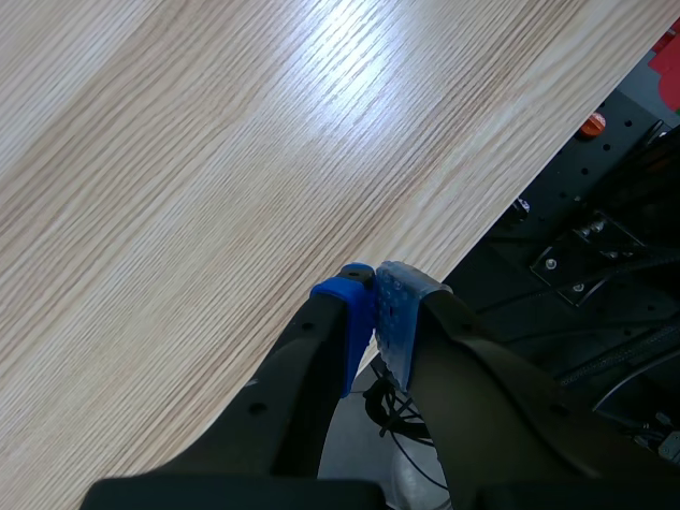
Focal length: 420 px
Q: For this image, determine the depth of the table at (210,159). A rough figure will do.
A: around 20 cm
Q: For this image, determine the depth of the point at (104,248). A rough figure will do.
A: around 20 cm
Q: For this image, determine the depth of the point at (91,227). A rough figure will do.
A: around 21 cm
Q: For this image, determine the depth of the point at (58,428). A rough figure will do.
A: around 20 cm
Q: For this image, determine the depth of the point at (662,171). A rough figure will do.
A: around 27 cm
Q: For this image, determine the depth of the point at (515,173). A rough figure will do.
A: around 18 cm
